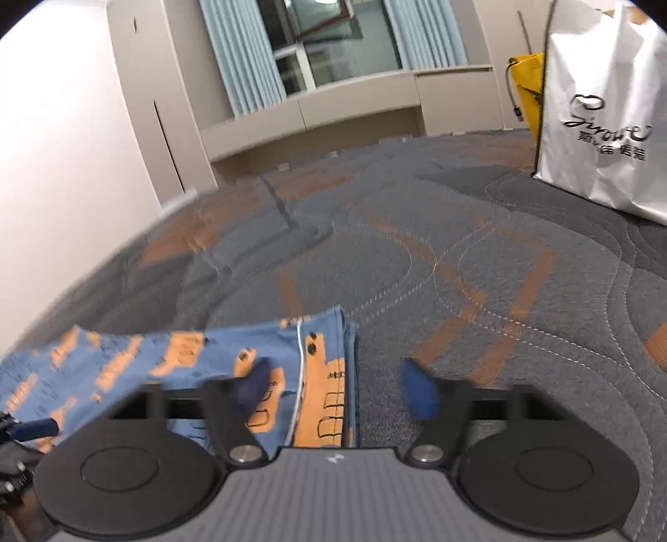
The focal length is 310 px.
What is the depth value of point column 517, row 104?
about 4.2 feet

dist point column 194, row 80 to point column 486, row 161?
about 6.3 feet

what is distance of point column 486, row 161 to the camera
about 1.9 feet

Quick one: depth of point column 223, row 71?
about 5.7 feet

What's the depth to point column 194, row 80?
about 5.0 feet

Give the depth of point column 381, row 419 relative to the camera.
about 0.5 feet

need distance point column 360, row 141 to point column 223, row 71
about 3.9 feet

